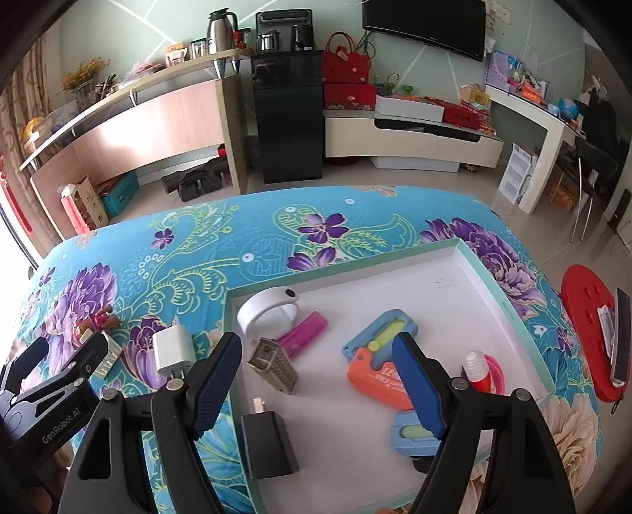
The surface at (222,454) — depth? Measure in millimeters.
The surface at (222,454) lies at roughly 154 millimeters from the camera.
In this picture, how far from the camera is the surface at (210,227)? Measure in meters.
From where the picture was taken, the surface at (210,227) is about 0.335 meters away.
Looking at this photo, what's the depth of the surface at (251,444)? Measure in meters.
In this image, the depth of the surface at (251,444) is roughly 0.134 meters.
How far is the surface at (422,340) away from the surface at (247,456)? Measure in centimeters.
Taking depth into account, the surface at (422,340) and the surface at (247,456) are 19.0 centimeters apart.
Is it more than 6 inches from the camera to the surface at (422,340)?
yes
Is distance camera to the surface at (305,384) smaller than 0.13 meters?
no
